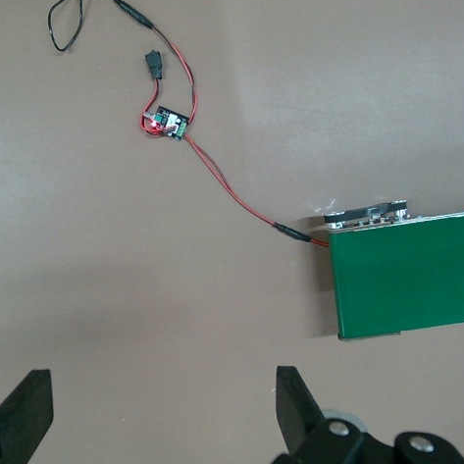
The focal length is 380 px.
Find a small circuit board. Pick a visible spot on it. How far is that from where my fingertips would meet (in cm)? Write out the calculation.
Where the fingertips would meet: at (166, 376), depth ≈ 16.4 cm
Small circuit board: at (171, 121), depth ≈ 54.9 cm
Ahead = object depth − fingertip depth = 54.9 − 16.4 = 38.5 cm
Right of the fingertips ≈ -1.7 cm
Down from the fingertips ≈ -22.4 cm
Distance = √(ahead² + right² + down²) = √(38.5² + (-1.7)² + (-22.4)²) = 44.6 cm
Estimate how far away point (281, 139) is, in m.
0.56
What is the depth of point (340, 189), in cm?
56.4
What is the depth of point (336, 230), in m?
0.51
